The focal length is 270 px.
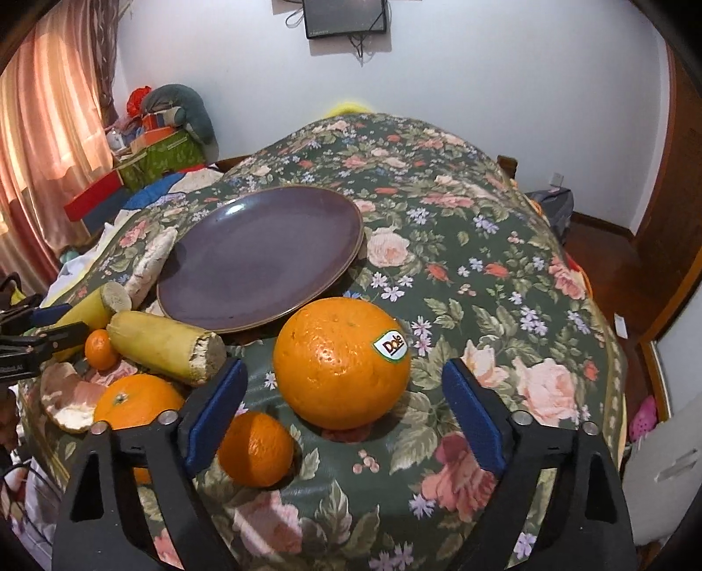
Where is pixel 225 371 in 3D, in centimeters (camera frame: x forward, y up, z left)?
(9.1, -3.0, 4.4)

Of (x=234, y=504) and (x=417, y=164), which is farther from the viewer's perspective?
(x=417, y=164)

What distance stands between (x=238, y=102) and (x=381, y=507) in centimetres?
178.1

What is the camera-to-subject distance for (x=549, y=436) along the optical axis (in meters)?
0.05

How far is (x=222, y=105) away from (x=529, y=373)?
1832 millimetres

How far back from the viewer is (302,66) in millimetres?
1053

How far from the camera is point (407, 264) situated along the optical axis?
21.1cm

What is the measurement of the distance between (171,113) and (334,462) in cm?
184.0

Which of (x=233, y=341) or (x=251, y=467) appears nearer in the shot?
(x=251, y=467)

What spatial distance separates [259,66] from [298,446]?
167.5cm

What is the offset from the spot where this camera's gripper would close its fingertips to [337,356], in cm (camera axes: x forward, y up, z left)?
(-2.2, 1.0, 0.3)

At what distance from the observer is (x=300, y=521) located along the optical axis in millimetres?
90

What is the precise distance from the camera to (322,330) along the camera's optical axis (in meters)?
0.12

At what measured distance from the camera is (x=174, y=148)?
4.007 ft

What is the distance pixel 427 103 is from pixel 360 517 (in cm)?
152.3

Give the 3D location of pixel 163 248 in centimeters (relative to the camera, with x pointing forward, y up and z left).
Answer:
(20.9, 3.9, 16.5)

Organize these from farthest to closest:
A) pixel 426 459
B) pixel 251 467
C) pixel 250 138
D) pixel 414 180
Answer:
pixel 250 138
pixel 414 180
pixel 426 459
pixel 251 467

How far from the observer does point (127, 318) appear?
0.487ft

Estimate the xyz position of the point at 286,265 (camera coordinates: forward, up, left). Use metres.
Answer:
(0.217, 0.021, 0.046)

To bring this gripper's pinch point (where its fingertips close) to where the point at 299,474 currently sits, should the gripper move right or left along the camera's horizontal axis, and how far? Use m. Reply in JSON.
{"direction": "left", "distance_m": 0.022}

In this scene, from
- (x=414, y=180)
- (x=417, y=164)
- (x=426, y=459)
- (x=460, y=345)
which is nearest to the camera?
(x=426, y=459)

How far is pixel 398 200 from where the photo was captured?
283mm

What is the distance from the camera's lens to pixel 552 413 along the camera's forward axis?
0.12m

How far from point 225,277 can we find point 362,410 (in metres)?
0.17

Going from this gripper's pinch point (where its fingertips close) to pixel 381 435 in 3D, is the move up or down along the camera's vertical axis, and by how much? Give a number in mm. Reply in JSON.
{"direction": "down", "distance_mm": 37}

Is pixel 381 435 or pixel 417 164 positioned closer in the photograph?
pixel 381 435

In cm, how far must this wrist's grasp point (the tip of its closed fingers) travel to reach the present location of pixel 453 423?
7.1
